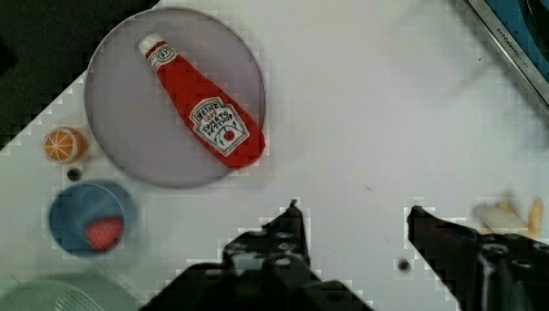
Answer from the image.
Give a pixel on the matt lilac plate, and its distance along the optical axis in m.

column 130, row 141, 0.541 m

Where in the image do you see the ketchup, and how far from the camera (in m)?

column 203, row 117, 0.495 m

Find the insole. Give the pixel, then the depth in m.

I'd need a view that shows the insole, and this one doesn't.

Tell me the distance between the camera and pixel column 478, row 113. Report lengths in m.

0.564 m.

